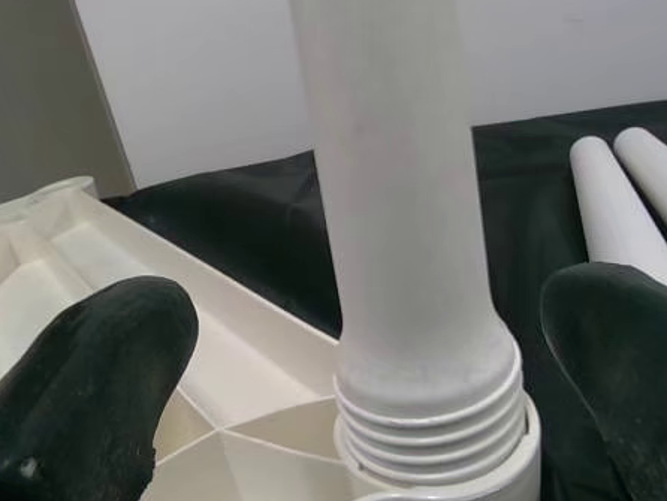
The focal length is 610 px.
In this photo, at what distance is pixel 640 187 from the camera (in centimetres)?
29.6

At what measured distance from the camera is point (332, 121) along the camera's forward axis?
12.3 centimetres

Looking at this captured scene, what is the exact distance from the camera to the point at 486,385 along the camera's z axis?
13.7 cm

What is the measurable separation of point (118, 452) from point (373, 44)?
0.082m

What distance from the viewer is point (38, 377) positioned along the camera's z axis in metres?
0.065

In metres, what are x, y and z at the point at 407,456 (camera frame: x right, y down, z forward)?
(0.017, 0.048, 0.142)

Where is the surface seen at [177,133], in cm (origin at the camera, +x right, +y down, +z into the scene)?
(-13.7, -10.3, 52.6)

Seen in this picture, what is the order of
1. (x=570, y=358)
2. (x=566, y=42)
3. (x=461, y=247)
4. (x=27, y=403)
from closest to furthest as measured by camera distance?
(x=27, y=403)
(x=570, y=358)
(x=461, y=247)
(x=566, y=42)

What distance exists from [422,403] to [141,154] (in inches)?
18.16

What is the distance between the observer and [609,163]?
0.313 metres

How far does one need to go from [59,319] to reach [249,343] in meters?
0.176

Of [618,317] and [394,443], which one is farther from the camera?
[394,443]

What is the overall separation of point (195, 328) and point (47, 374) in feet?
0.120

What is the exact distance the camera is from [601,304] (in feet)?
0.287

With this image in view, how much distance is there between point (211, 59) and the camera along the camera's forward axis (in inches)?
19.57

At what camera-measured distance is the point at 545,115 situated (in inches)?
18.48

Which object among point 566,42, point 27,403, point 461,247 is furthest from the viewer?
point 566,42

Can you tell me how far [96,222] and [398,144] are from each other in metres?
0.342

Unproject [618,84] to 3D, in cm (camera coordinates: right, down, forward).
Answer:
(21.4, -12.5, 45.3)

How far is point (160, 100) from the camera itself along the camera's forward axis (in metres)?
0.518

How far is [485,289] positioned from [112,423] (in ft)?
0.305

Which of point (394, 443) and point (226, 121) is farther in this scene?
point (226, 121)
